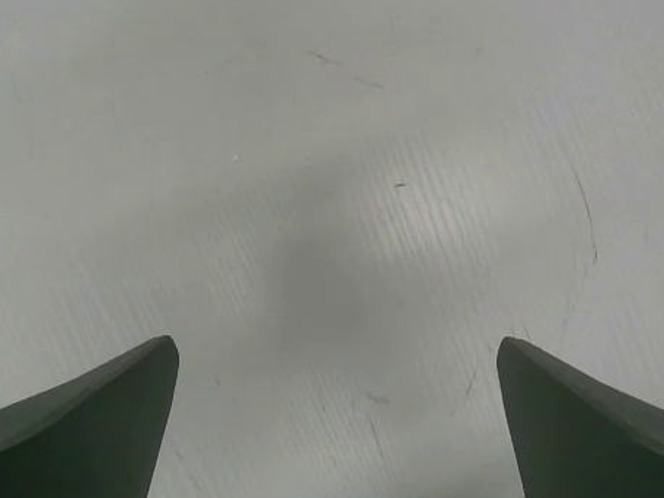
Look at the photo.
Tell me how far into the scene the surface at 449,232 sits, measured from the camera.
Around 28.8 centimeters

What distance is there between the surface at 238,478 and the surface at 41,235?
Around 16.3 centimeters

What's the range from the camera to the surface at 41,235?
Around 29.1 centimeters

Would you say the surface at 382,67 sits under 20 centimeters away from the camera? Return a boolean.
False

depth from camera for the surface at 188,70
Around 28.6 centimeters

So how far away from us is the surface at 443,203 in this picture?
Around 28.7 centimeters

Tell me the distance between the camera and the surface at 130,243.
Around 29.1 centimeters

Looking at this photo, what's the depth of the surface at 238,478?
Around 29.6 centimeters

